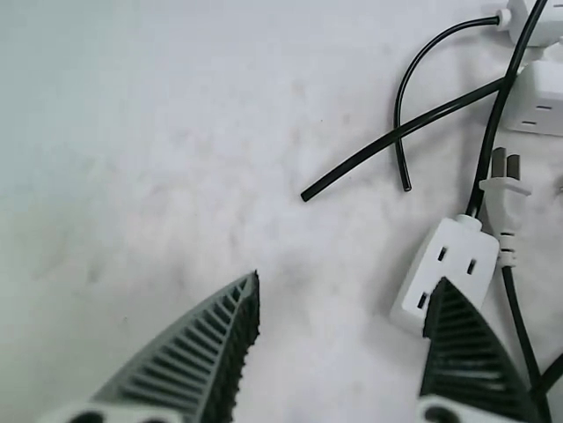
Depth to the spot at x=137, y=315, please. [inches] A rough figure will do.
Answer: 6
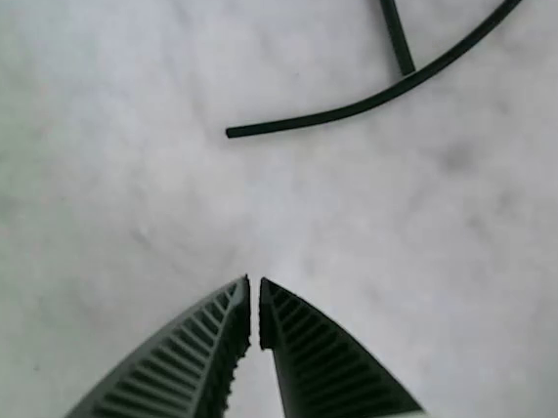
Depth to the spot at x=26, y=93, please. [inches] A rough figure will do.
Answer: 4
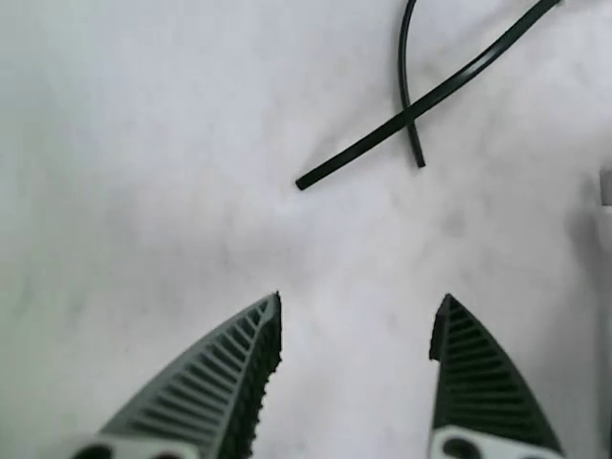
Depth to the spot at x=196, y=62, please. [inches] A rough figure will do.
Answer: 6
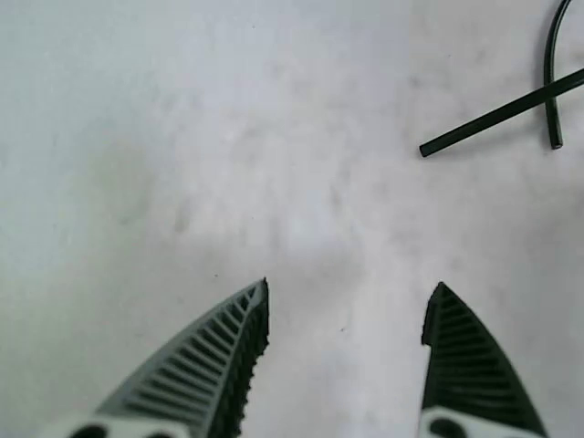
Depth to the spot at x=298, y=362, please. [inches] A rough figure will do.
Answer: 6
